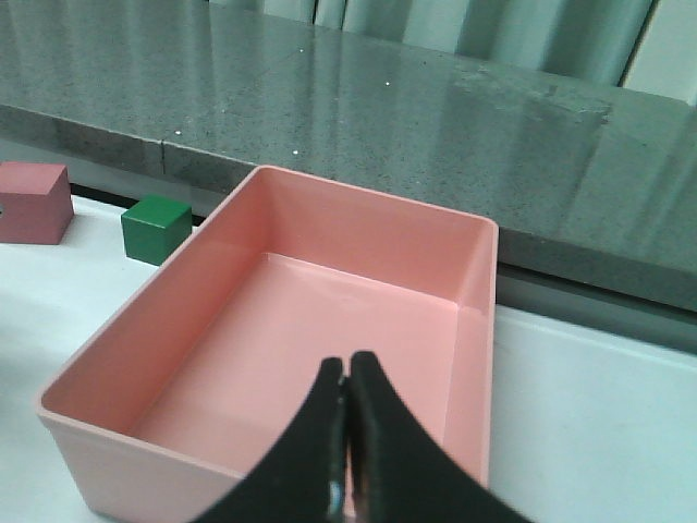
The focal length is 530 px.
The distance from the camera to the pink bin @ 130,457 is 277 mm.
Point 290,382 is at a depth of 435 mm.
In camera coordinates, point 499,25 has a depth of 1063 mm.
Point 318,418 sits 86 mm from the camera.
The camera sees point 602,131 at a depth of 795 mm.
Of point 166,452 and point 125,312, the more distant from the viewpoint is point 125,312.
